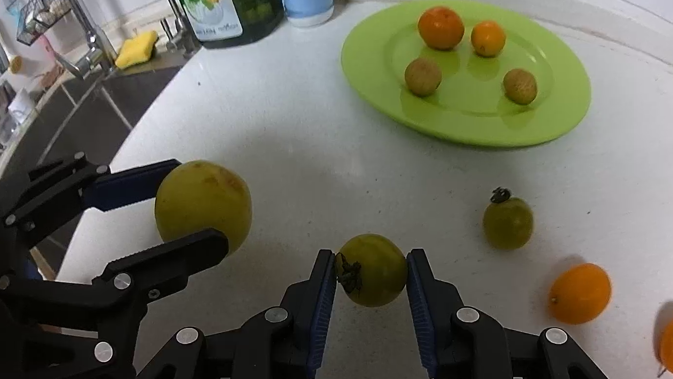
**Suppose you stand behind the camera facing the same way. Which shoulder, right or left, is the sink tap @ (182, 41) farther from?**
right

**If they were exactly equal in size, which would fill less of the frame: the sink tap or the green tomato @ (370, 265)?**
the sink tap

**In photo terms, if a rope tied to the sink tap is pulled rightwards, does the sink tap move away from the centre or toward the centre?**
toward the centre

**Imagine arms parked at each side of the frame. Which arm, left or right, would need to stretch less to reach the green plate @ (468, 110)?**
right

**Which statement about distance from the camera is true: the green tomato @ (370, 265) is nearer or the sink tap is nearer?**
the green tomato is nearer

